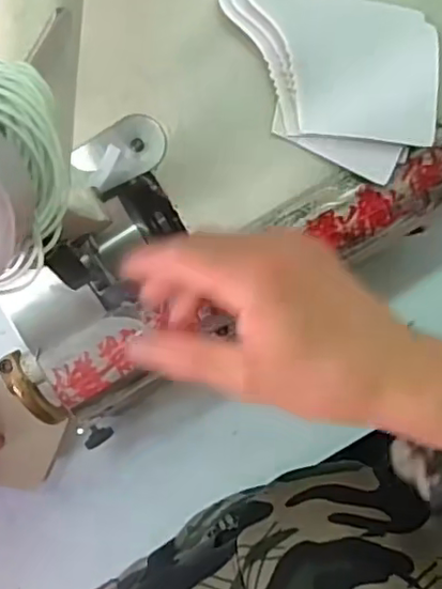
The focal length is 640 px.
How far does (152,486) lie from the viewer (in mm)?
524

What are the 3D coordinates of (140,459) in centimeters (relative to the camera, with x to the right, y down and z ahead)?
(-6.7, 13.4, 52.4)

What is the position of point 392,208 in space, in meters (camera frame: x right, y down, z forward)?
(0.096, -0.049, 0.378)

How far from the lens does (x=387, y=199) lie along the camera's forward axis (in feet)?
1.229

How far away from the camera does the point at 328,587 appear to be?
295 mm

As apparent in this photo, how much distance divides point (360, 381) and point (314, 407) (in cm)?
2.2

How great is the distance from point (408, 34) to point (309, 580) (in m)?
0.281

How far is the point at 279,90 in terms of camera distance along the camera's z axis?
0.363m

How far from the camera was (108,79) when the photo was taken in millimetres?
366

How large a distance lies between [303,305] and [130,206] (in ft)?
0.505

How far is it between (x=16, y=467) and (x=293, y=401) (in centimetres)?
31.5

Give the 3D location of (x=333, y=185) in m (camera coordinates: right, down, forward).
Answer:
(0.062, -0.062, 0.370)

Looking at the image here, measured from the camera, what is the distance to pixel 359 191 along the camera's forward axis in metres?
0.370

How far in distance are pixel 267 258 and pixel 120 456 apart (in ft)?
1.025

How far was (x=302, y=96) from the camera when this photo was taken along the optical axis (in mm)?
357

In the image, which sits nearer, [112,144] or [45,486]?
[112,144]

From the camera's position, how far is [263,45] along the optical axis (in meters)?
0.359

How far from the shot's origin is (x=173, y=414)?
0.523 m

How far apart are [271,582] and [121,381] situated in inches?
5.38
